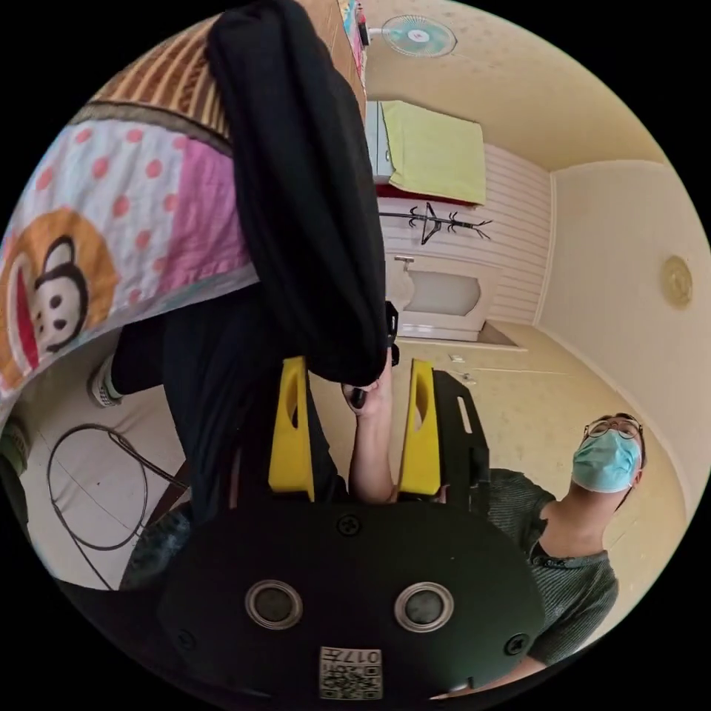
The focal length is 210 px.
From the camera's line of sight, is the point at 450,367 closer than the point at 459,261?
Yes

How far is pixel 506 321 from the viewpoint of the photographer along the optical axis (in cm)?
246.3

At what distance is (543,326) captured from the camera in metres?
2.335

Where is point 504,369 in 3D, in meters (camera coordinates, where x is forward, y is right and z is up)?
(1.384, 1.125, -0.060)

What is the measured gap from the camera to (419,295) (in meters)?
2.266

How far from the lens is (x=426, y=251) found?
79.89 inches

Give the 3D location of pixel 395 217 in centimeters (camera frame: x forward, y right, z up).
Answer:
(187.2, 38.2, 151.9)

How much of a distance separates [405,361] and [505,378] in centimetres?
75.7

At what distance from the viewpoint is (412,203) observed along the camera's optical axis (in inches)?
69.50

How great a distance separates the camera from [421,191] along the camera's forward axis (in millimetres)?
1518

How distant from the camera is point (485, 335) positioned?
7.758 ft

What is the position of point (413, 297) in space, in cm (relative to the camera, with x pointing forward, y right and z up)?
(228.5, 62.9, 74.1)

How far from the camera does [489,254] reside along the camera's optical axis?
1986 millimetres

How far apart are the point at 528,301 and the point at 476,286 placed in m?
0.994

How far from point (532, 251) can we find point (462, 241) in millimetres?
1104

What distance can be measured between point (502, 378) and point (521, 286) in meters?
1.832

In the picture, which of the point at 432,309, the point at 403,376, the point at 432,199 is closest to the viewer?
the point at 403,376

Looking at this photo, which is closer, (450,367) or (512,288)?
(450,367)

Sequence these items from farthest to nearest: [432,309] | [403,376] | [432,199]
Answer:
[432,309] > [432,199] > [403,376]

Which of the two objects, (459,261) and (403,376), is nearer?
(403,376)

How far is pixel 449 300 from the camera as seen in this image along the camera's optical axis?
7.437 ft

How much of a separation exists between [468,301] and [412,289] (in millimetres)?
716

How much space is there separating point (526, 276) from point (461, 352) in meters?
1.796
